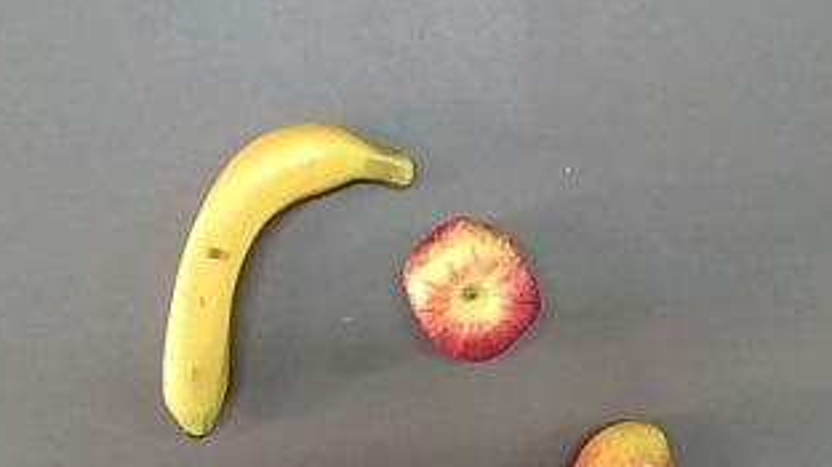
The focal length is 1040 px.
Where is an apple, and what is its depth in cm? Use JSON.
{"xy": [470, 284], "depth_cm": 51.2}
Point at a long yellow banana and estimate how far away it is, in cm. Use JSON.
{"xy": [292, 164], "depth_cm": 52.8}
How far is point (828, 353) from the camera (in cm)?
58.6
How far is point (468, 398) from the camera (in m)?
0.586
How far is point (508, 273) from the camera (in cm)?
51.5
